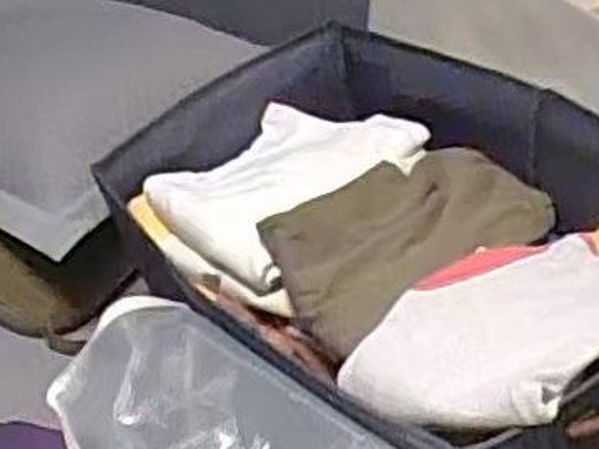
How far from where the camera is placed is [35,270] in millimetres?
996

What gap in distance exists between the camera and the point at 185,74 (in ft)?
4.334

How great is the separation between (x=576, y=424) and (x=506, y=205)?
0.865 ft

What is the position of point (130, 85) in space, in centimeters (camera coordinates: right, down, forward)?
(-22.1, -18.2, 131.6)

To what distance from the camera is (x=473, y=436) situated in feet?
2.052

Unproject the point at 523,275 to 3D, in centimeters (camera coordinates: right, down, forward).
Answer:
(16.0, 3.6, 73.1)

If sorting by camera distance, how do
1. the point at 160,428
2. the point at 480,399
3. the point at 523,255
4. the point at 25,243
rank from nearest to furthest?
1. the point at 480,399
2. the point at 160,428
3. the point at 523,255
4. the point at 25,243

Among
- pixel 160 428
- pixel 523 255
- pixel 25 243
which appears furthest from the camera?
pixel 25 243

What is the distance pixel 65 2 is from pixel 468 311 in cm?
76.5

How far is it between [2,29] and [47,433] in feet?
2.293

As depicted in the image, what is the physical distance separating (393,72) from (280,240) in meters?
0.225

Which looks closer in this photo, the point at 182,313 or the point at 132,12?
the point at 182,313

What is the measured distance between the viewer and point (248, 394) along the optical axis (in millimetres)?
701

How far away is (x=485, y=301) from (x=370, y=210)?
0.534ft

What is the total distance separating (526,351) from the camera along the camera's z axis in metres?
0.668

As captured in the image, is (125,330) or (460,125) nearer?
(125,330)

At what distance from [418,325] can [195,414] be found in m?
0.166

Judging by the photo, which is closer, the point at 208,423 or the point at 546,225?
the point at 208,423

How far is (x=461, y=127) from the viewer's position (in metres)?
0.922

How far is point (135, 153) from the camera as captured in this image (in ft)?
3.094

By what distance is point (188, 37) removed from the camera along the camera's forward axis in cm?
127.9

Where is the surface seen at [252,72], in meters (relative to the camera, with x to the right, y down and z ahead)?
(-0.045, -0.144, 0.957)

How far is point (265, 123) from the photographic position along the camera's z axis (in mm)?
993
